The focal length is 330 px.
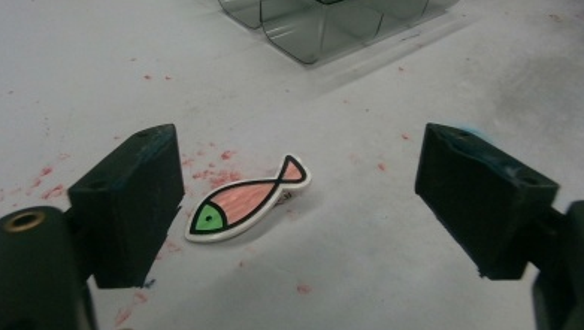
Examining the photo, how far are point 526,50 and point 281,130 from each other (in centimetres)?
22.6

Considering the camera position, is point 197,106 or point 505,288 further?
point 197,106

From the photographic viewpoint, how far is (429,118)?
19.3cm

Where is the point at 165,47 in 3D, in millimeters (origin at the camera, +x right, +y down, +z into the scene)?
(-88, -81, 220)

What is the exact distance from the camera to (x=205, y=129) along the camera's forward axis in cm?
17.0

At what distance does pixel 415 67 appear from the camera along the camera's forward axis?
23.1cm

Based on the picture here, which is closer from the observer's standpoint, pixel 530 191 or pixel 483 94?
pixel 530 191

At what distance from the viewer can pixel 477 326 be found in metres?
0.117

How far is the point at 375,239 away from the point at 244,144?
7.9cm

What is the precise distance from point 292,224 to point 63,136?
0.122m

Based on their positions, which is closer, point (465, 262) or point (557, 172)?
point (465, 262)

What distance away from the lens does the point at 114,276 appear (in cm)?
7.1

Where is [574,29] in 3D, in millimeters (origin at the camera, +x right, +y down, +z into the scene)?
(257, -124, 300)

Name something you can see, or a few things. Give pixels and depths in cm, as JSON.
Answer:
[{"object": "small fish-shaped badge", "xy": [248, 199], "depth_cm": 13.6}]

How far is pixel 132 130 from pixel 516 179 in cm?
16.2

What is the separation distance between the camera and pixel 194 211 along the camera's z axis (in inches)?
5.30

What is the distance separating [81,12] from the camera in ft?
0.800

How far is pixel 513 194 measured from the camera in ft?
0.234
